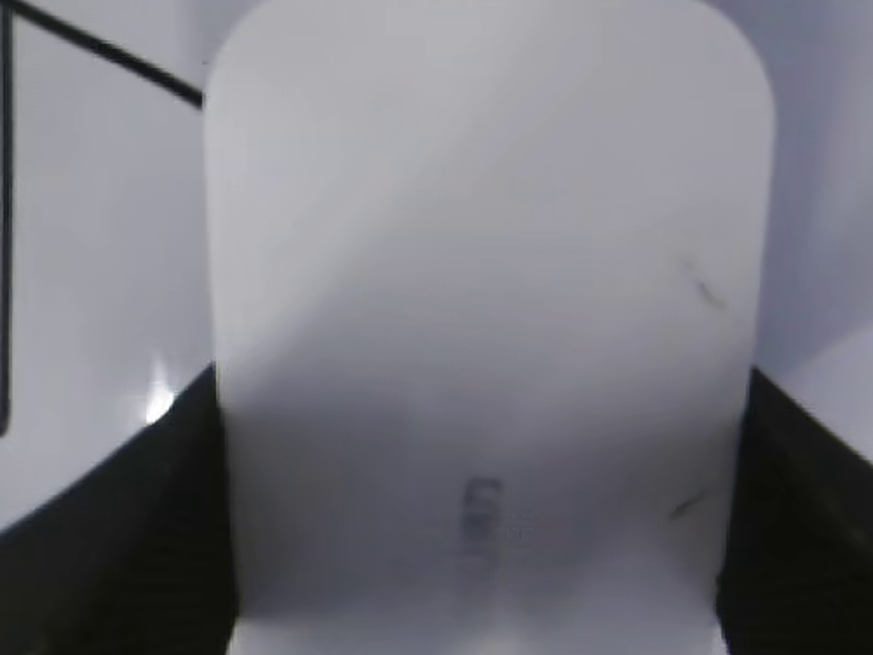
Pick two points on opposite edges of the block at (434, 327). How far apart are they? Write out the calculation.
Physical span ≈ 6.2 cm
Edge pixels: (213, 327), (755, 327)
Span in the image = 755 − 213 = 542 px
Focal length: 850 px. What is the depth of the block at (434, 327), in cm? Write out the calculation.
Depth = focal length × physical span / span in the image = 850 × 6.2 / 542 = 9.7 cm
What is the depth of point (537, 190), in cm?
9.4
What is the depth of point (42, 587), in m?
0.068
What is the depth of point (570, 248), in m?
0.095
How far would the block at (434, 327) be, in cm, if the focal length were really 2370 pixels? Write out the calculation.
Depth = focal length × physical span / span in the image = 2370 × 6.2 / 542 = 27.1 cm
